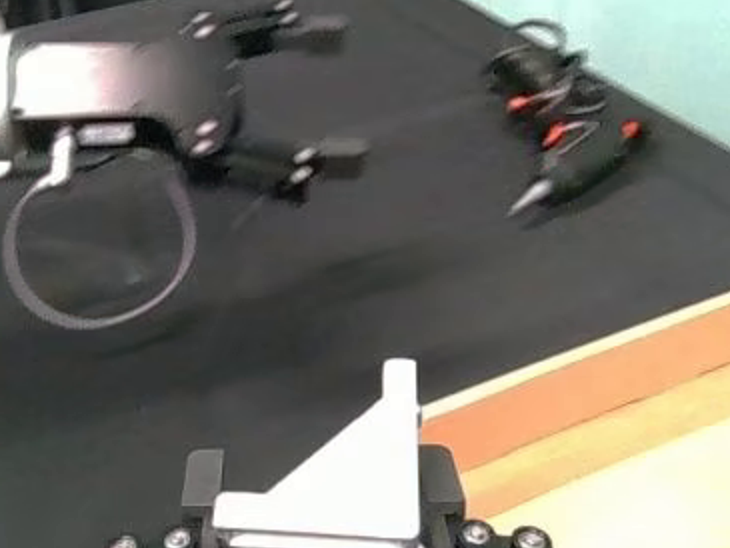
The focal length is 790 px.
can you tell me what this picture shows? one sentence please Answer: a gripper at the bottom holds a white angular part over a black work surface, with another robot gripper at the upper left and a black tool with orange-red bits and a pointed metal tip at the upper right.
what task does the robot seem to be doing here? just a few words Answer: holding a white bracket-like part
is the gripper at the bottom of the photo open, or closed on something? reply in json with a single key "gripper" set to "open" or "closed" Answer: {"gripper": "closed"}
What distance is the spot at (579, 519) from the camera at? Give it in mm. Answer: 303
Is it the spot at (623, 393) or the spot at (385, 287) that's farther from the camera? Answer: spot at (385, 287)
